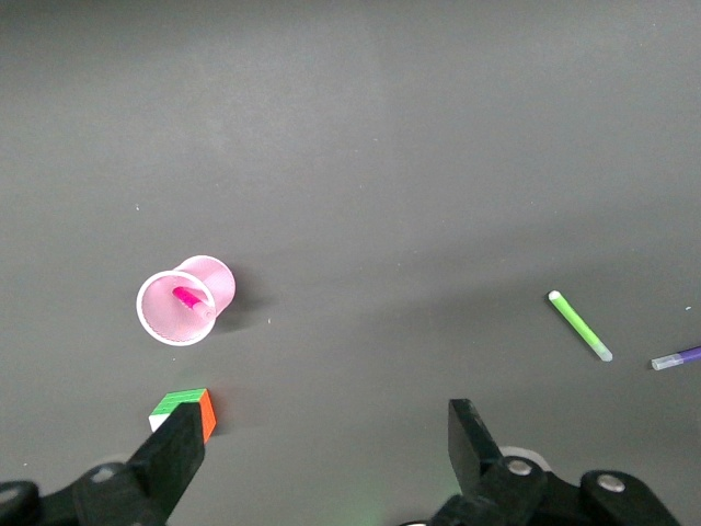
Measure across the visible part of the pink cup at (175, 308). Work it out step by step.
True span: about 12.2 cm
Edge pixels: (142, 325), (233, 279)
Span in the image = sqrt((233 - 142)^2 + (325 - 279)^2) = 102 px
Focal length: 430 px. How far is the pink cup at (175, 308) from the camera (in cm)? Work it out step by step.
Distance = focal length * true span / span in the image = 430 * 12.2 / 102 = 51.4 cm
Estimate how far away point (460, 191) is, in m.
0.542
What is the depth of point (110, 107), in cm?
52.0
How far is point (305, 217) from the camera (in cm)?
55.1
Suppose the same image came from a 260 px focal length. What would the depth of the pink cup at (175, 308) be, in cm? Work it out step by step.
Distance = focal length * true span / span in the image = 260 * 12.2 / 102 = 31.1 cm
